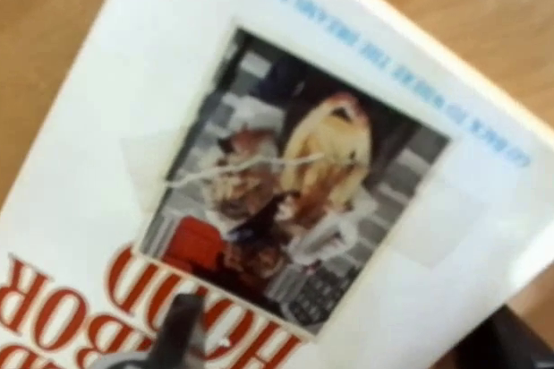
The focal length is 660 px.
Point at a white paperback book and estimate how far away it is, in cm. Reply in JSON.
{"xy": [286, 166], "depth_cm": 14.1}
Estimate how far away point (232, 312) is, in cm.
16.1
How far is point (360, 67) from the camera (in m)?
0.130
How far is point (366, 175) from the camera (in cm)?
13.9
